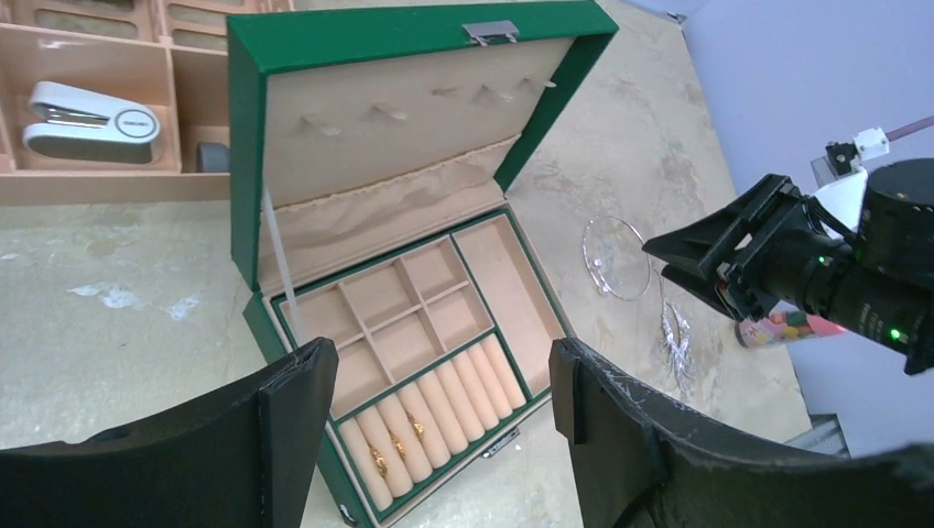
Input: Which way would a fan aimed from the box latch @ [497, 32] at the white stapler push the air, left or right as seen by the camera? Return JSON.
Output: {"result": "left"}
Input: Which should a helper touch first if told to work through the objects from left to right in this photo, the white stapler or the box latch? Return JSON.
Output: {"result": "the white stapler"}
